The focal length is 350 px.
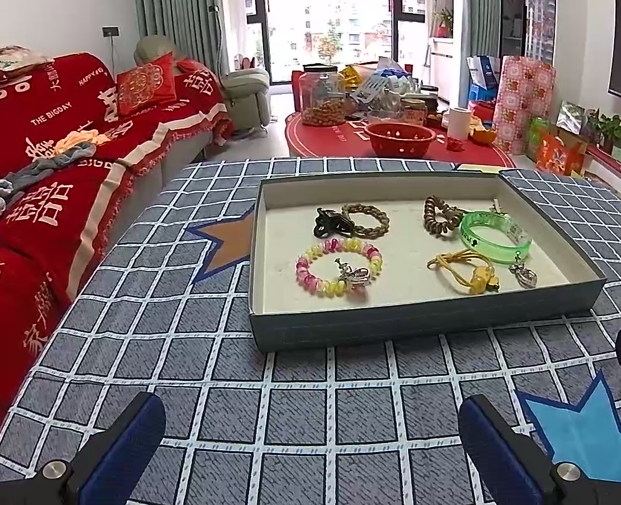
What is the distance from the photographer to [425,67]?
4103 mm

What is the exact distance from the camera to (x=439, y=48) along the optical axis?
3659 millimetres

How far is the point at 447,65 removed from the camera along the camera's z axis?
136.62 inches

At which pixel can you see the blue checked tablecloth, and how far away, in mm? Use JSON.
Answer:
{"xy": [214, 361], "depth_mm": 219}

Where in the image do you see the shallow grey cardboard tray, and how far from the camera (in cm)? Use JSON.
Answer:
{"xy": [419, 323], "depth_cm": 21.9}

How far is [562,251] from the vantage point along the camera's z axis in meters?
0.280

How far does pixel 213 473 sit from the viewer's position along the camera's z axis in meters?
0.154

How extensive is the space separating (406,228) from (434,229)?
1.09 inches

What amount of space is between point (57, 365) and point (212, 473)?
0.162 m

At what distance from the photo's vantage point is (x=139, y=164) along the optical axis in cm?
114.3

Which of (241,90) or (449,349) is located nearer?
(449,349)

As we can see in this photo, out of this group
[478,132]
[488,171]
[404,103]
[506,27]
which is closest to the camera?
[488,171]

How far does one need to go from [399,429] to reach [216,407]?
0.355 feet

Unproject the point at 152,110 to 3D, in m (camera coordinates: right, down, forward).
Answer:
(-0.842, -0.787, 1.657)

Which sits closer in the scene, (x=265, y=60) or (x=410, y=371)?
(x=410, y=371)

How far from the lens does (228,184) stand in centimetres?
46.7

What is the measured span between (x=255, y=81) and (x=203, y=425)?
250.8 centimetres

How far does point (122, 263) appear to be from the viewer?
0.321 metres

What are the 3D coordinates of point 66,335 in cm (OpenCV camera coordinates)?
(-20.7, 6.4, 23.9)
